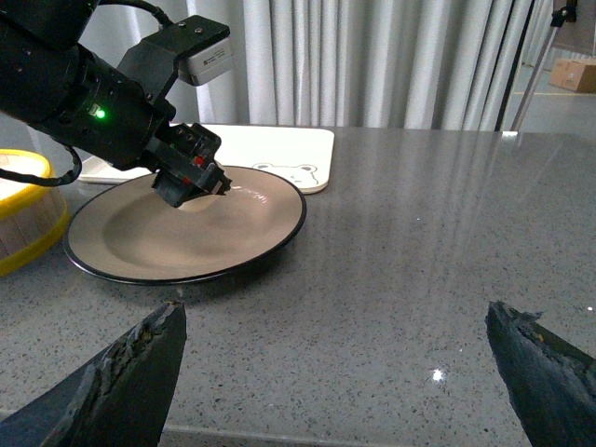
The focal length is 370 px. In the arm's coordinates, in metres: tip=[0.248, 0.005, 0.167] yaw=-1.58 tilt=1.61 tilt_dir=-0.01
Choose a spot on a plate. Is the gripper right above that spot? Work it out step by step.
Plate: at (141, 242)
Where the gripper would land: below the image
Offset right in the image: about -0.167 m
Offset up in the image: about 0.233 m
Image right, in the arm's axes = (cos(yaw), sin(yaw)) = (cos(-1.58), sin(-1.58)) = (-0.009, -1.000)
Image up, in the arm's axes = (-sin(yaw), cos(yaw)) = (1.000, -0.009)
Move = offset right * image right + offset up * image up = -0.167 * (-0.009, -1.000) + 0.233 * (1.000, -0.009) = (0.235, 0.165) m
Goal = tip + move = (0.248, 0.005) + (0.235, 0.165) = (0.483, 0.170) m
Distance to move = sqrt(0.235^2 + 0.165^2) = 0.287 m
Lined up (within 0.02 m)? 0.287 >= 0.02, so no
